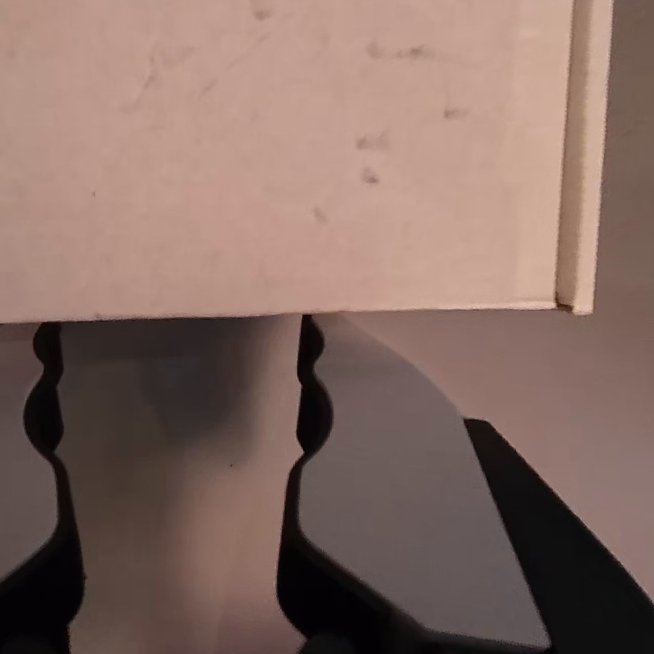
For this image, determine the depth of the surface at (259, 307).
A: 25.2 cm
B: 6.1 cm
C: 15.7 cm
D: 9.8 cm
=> D
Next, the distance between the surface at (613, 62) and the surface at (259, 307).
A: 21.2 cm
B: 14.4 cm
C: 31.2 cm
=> B
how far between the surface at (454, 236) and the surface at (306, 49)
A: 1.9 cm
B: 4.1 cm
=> B
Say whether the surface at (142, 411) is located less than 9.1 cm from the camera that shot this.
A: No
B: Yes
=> A
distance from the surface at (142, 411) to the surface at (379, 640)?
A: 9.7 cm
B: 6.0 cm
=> A
